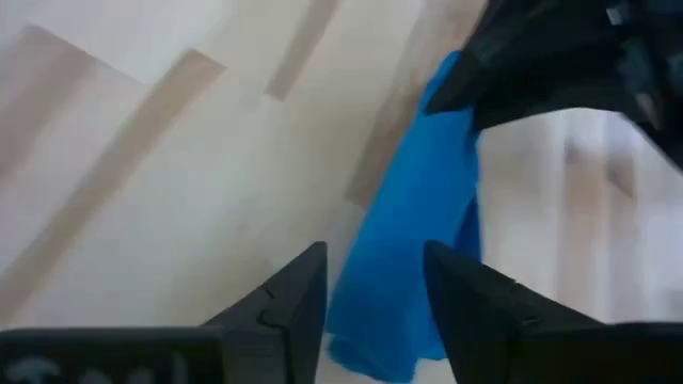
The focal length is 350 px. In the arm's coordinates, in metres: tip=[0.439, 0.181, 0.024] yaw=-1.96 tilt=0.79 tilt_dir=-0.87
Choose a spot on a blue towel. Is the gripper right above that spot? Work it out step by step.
Blue towel: at (411, 256)
Spot straight below the gripper: (346, 259)
Gap right in the image ≈ 0.026 m
Gap up in the image ≈ 0.003 m
Image right, in the arm's axes = (cos(yaw), sin(yaw)) = (cos(-1.96), sin(-1.96)) = (-0.379, -0.925)
Image up, in the arm's axes = (-sin(yaw), cos(yaw)) = (0.925, -0.379)
Move = gap right * image right + gap up * image up = 0.026 * (-0.379, -0.925) + 0.003 * (0.925, -0.379) = (-0.007, -0.025) m
New position = tip + move = (0.439, 0.181) + (-0.007, -0.025) = (0.432, 0.156) m
Length of the move = sqrt((-0.007)^2 + (-0.025)^2) = 0.026 m
Lined up (within 0.02 m)? 0.026 >= 0.02, so no
